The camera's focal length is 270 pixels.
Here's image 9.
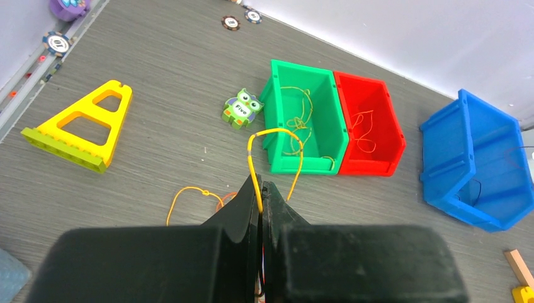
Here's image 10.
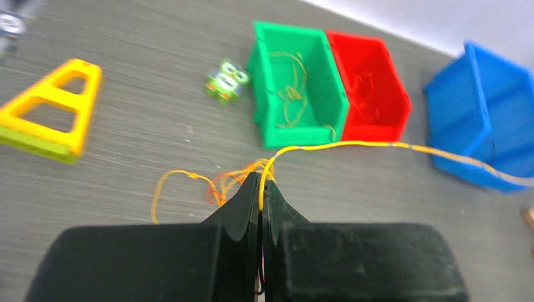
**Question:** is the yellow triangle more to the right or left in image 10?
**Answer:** left

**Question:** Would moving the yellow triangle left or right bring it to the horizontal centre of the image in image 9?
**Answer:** right

